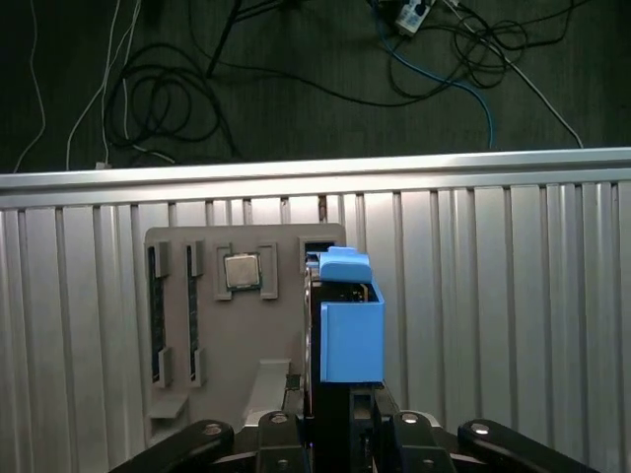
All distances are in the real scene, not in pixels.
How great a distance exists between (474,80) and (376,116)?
34.6 centimetres

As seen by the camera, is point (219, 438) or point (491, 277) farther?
point (491, 277)

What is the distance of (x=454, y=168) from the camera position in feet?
1.381

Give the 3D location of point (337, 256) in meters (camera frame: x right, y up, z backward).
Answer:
(0.008, -0.005, -0.133)

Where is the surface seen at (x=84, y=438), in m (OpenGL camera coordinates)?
(-0.250, -0.213, -0.417)

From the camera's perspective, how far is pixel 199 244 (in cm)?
39.5

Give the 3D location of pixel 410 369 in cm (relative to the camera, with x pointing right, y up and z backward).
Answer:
(10.3, -13.8, -42.2)

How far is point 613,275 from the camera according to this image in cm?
42.5

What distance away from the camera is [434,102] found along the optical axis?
4.164 feet

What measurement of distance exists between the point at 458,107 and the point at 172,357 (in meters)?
1.202

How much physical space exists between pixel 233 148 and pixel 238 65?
10.62 inches

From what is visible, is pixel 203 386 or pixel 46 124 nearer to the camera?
pixel 203 386

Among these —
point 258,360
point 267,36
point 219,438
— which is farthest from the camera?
point 267,36

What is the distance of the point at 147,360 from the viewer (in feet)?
1.367

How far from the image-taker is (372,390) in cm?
12.4

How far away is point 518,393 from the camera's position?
16.72 inches

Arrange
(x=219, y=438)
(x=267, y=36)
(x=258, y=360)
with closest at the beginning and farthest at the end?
(x=219, y=438) → (x=258, y=360) → (x=267, y=36)

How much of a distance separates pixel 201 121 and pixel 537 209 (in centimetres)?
110.0

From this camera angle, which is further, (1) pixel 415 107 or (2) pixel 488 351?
(1) pixel 415 107

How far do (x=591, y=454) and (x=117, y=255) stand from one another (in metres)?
0.561

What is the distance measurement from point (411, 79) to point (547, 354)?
3.506 feet

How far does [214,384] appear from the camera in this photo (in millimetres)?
411

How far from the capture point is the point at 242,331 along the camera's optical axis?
40.9 centimetres
